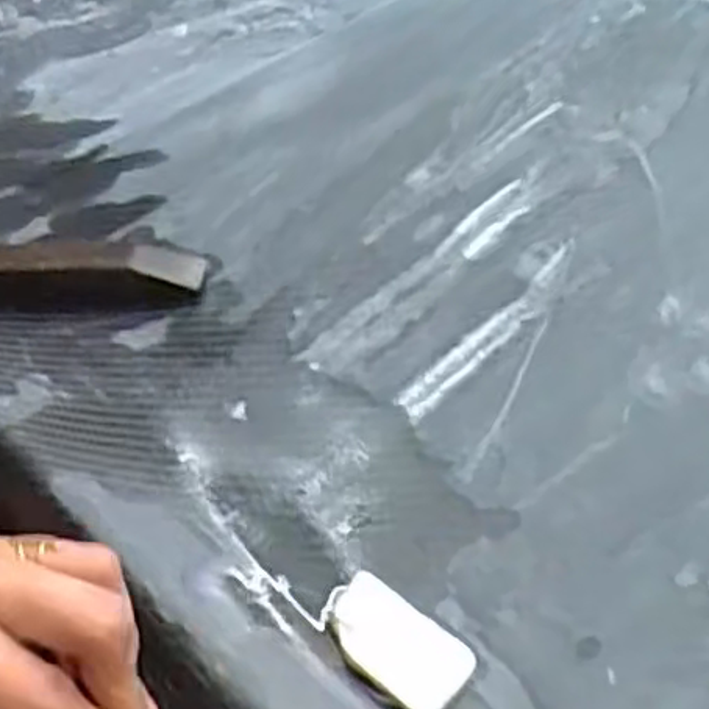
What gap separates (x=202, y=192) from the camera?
0.467 m

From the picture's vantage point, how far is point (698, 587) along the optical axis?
0.324m

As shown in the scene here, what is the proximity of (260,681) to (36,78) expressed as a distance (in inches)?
16.26

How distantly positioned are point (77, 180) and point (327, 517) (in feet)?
0.792

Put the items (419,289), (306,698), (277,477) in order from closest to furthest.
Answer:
(306,698), (277,477), (419,289)

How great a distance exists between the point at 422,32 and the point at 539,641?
32.5 centimetres

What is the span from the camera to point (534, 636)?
1.050 feet

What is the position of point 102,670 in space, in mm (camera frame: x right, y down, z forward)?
(-73, 92, 275)

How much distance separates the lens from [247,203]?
0.459 metres

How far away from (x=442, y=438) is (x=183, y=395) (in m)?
0.104

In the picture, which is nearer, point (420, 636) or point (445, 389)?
point (420, 636)

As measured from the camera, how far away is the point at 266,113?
1.629 ft

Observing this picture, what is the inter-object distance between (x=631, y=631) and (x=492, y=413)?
91mm

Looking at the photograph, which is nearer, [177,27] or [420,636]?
[420,636]

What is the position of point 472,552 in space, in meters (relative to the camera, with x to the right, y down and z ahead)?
(0.038, 0.067, 0.339)

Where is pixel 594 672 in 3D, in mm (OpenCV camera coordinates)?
(71, 97, 311)

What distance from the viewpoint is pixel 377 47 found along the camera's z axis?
1.689ft

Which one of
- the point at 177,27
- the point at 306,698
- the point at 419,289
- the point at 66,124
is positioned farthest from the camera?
the point at 177,27

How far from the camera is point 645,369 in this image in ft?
1.231

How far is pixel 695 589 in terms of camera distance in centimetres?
32.4

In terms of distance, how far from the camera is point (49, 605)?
0.264 m

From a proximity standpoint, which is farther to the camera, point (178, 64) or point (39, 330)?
point (178, 64)

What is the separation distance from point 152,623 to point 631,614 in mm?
151
